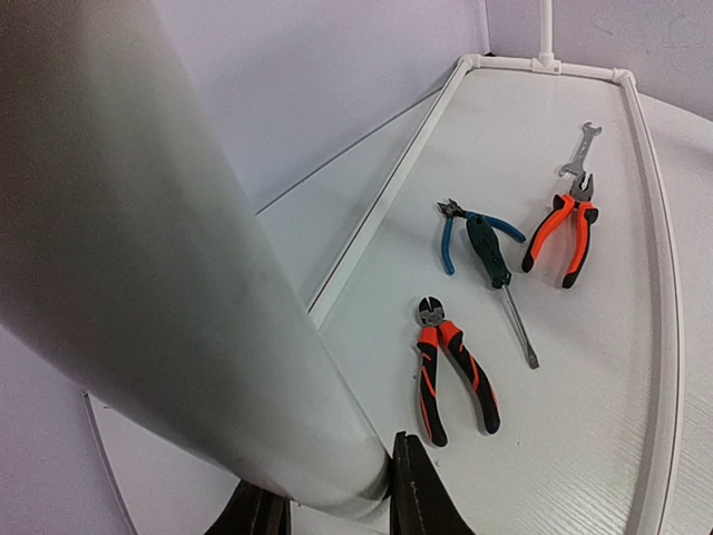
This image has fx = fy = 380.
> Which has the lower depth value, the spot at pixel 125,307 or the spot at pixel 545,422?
The spot at pixel 125,307
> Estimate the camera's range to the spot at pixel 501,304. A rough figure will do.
38 cm
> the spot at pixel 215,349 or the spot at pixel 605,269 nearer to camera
The spot at pixel 215,349
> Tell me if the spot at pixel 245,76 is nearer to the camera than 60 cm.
Yep
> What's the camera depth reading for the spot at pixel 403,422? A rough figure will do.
33 cm
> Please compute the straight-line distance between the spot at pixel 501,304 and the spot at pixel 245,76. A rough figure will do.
46 cm
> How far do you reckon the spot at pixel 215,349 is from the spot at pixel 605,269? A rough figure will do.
45 cm
